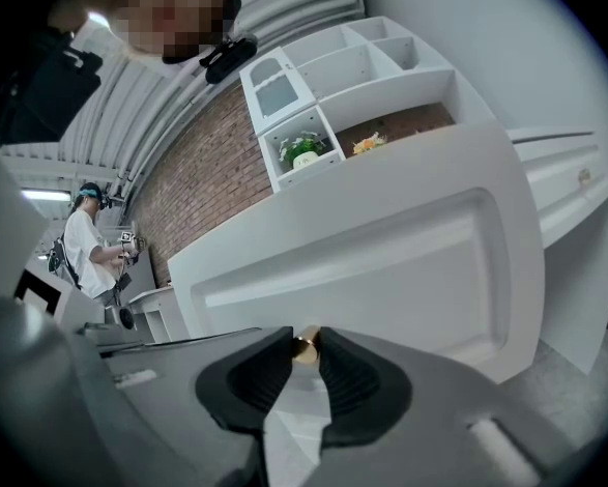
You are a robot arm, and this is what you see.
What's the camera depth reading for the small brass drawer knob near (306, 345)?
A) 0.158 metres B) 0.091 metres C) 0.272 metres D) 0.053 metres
B) 0.091 metres
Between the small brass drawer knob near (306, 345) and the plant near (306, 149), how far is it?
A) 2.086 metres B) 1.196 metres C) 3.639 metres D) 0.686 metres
D) 0.686 metres
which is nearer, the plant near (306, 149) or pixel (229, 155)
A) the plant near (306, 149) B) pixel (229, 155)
A) the plant near (306, 149)
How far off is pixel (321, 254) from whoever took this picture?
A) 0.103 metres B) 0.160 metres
A) 0.103 metres
